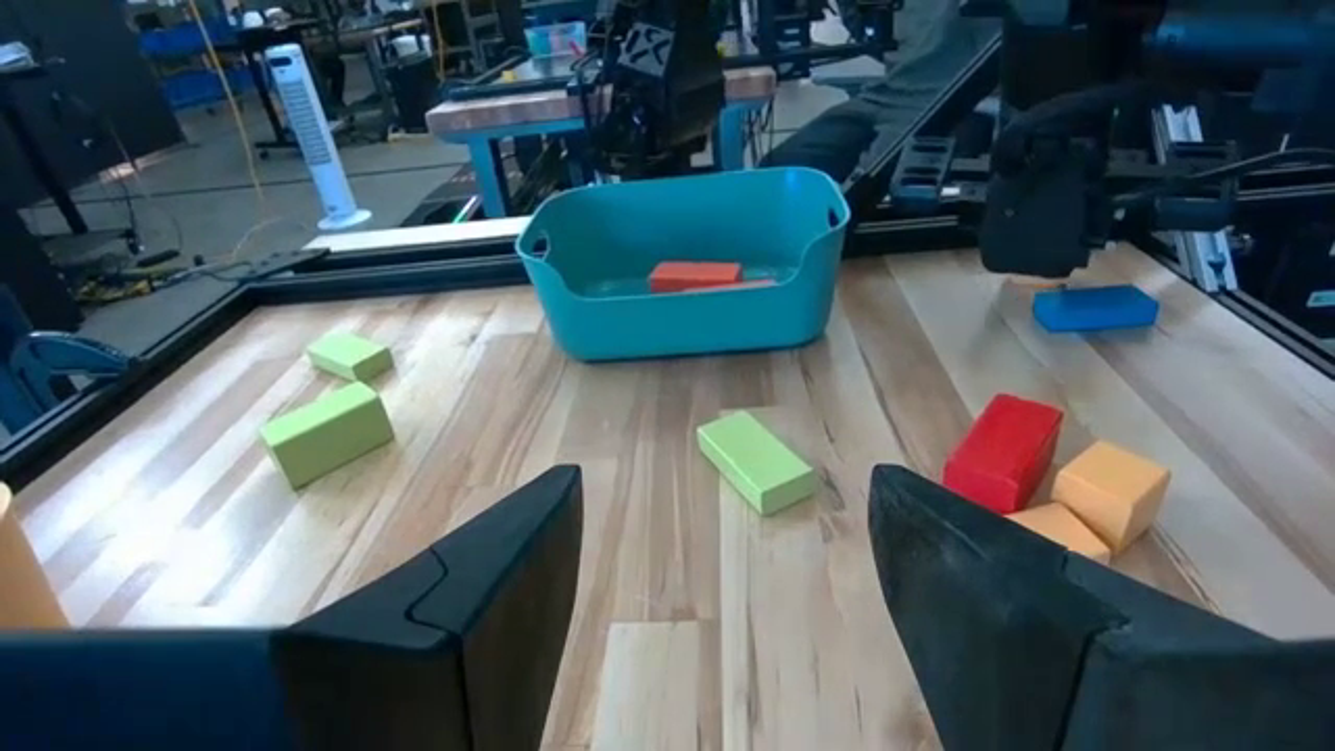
1. Which would use up less space in a suitcase: the painted blocks or the teal bin seen at (681,324)? Answer in JSON.
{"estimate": "the painted blocks"}
2. Claim one: the painted blocks is longer than the teal bin seen at (681,324). Claim two: the painted blocks is shorter than the teal bin seen at (681,324). Which one can be accepted, claim one or claim two? Answer in JSON.
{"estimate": "claim two"}
